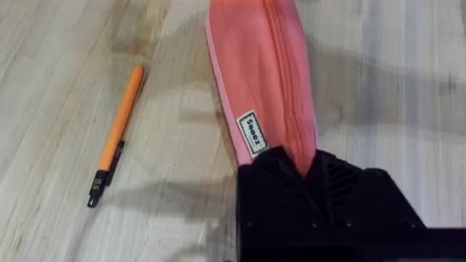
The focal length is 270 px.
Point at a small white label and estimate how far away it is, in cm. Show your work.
Position in the image: (255, 139)
Opposite edges: (244, 137), (261, 130)
Size in the image = sqrt((261 - 244)^2 + (137 - 130)^2) = 18 px
True size: about 1.5 cm
Depth = focal length * true size / size in the image = 270 * 1.5 / 18 = 22.5 cm
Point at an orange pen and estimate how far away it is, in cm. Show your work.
Position in the image: (115, 143)
Opposite edges: (93, 207), (142, 66)
Size in the image = sqrt((142 - 93)^2 + (207 - 66)^2) = 149 px
True size: about 14.4 cm
Depth = focal length * true size / size in the image = 270 * 14.4 / 149 = 26.1 cm
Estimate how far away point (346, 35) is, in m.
0.316
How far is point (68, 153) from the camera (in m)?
0.250
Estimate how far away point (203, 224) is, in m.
0.239
